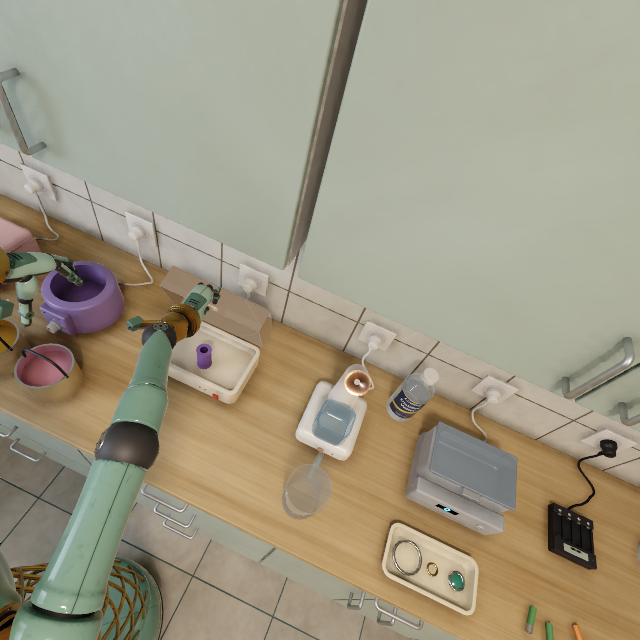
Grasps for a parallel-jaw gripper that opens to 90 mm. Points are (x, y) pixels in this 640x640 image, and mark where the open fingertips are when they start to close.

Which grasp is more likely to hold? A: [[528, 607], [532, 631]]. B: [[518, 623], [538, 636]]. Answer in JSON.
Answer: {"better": "B", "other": "too_narrow"}

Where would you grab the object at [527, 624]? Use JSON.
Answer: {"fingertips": [[521, 612], [539, 625]]}

